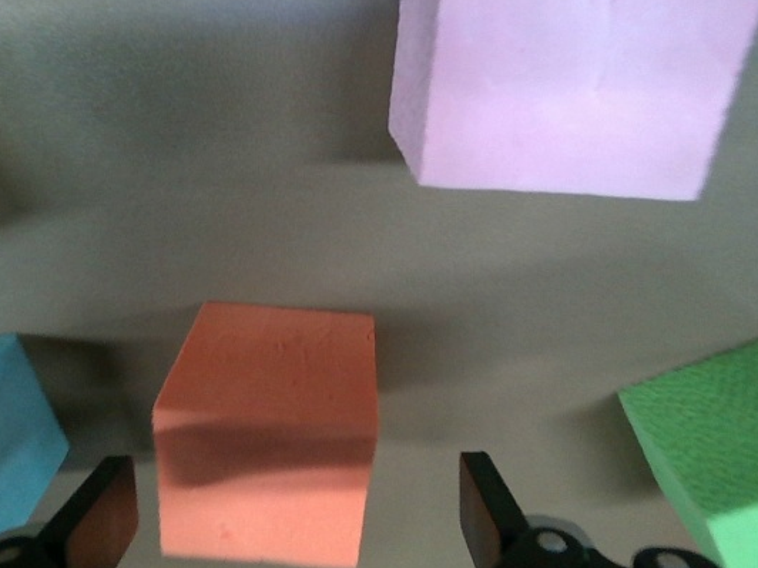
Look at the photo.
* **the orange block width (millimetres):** 60
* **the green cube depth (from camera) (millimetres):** 172
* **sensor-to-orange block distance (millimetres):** 147
